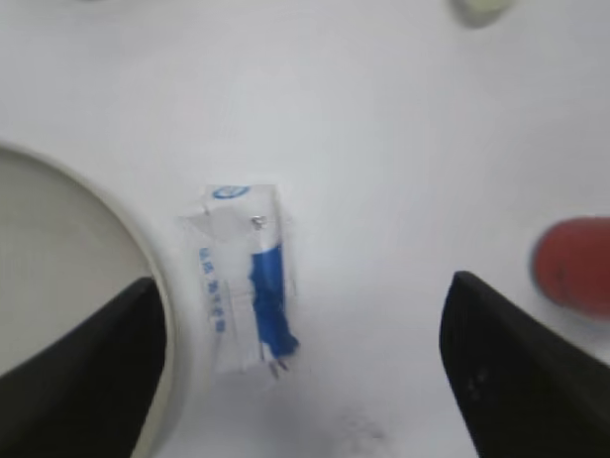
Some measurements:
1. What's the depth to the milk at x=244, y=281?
29.0 centimetres
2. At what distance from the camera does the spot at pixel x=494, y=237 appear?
29.9 centimetres
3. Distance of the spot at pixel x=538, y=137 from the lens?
29.9 centimetres
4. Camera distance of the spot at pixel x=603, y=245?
23.6 centimetres
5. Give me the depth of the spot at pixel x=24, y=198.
28.3 centimetres
